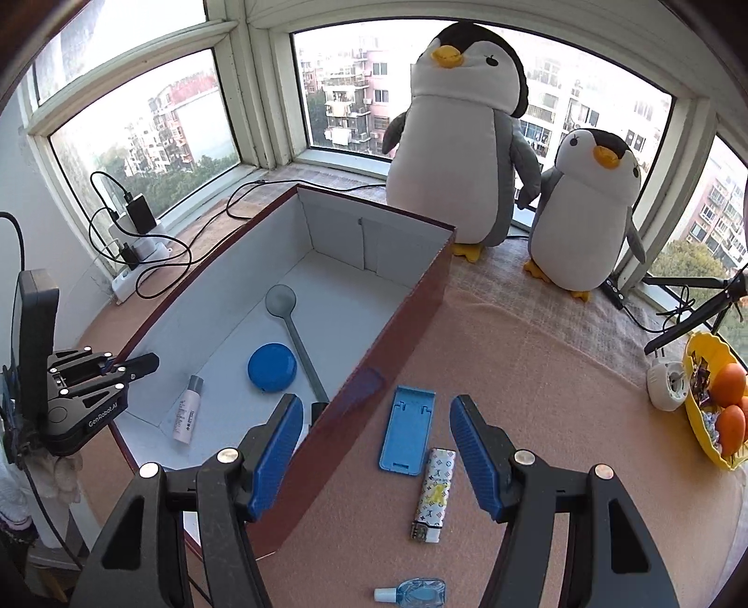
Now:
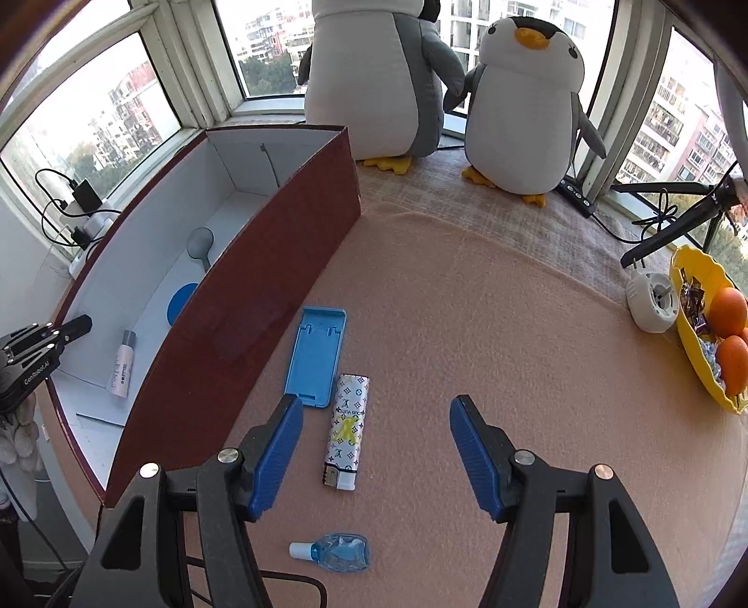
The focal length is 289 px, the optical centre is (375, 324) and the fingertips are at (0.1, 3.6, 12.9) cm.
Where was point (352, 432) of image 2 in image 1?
[442, 496]
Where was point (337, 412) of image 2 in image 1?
[429, 480]
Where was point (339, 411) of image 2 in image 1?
[431, 479]
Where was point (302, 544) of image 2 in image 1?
[387, 589]
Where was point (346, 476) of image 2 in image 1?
[433, 531]
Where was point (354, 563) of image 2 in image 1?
[430, 602]
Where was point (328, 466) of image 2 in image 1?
[419, 523]
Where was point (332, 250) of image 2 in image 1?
[420, 334]
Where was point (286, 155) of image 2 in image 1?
[386, 236]
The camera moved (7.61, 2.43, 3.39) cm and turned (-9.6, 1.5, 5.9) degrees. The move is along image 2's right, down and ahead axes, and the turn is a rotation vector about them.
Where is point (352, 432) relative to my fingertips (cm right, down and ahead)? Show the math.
Same point in image 1: (442, 496)
Lens distortion: too large to triangulate
Depth by eye ≈ 18.6 cm
Right of the camera ≈ -1.6 cm
Down from the camera ≈ 7.4 cm
Offset = (right, down, depth) − fingertips = (-1.6, 7.4, 18.6) − (0.1, 3.6, 12.9) = (-1.7, 3.8, 5.7) cm
If I closed now, would that point be between the fingertips? no
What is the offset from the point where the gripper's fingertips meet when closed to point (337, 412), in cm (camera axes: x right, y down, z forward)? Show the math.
Same point in image 1: (429, 480)
Lens distortion: too large to triangulate
Depth by eye ≈ 19.3 cm
Right of the camera ≈ -2.7 cm
Down from the camera ≈ 6.1 cm
Offset = (right, down, depth) − fingertips = (-2.7, 6.1, 19.3) − (0.1, 3.6, 12.9) = (-2.8, 2.5, 6.4) cm
If I closed now, would that point be between the fingertips? no
